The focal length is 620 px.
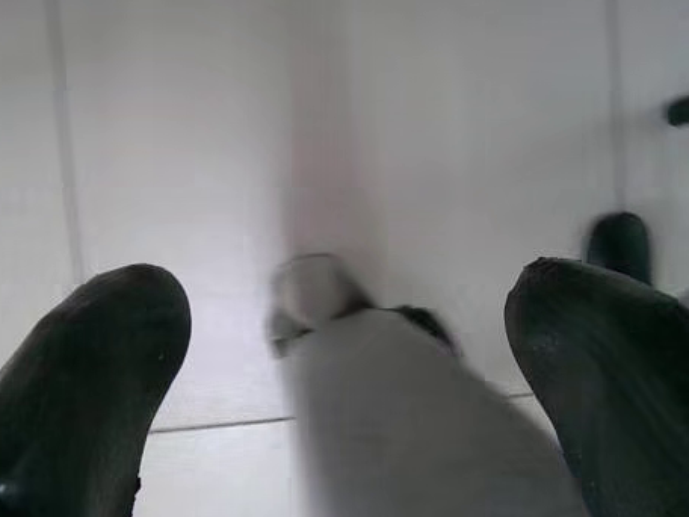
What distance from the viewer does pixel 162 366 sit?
8.9 centimetres

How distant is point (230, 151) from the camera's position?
0.62 m

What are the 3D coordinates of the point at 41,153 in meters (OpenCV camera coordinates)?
(-0.311, -0.108, 0.605)

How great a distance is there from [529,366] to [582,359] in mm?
19

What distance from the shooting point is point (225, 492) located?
642 millimetres

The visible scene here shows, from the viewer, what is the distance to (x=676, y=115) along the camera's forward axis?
0.66 meters

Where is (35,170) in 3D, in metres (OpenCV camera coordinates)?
(-0.317, -0.091, 0.605)

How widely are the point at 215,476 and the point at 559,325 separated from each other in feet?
2.03

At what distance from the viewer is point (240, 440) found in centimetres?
64.1

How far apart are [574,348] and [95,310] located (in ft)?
0.21

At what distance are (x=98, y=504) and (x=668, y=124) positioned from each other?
2.335ft

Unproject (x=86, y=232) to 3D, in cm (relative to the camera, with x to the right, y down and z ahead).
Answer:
(-26.3, -2.7, 60.6)

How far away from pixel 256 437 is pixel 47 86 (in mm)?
425

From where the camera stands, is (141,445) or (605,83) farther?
(605,83)

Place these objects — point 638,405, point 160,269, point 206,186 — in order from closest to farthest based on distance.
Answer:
point 638,405
point 160,269
point 206,186

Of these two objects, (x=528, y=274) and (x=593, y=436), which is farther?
(x=528, y=274)

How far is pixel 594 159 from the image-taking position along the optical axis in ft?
2.15

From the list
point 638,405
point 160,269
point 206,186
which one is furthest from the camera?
point 206,186

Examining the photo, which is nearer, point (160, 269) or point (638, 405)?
point (638, 405)

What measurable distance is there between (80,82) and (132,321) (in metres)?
0.60

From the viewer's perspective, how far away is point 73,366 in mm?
68

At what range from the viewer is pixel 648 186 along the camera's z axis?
2.165 ft

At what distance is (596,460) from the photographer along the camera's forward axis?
0.08 meters
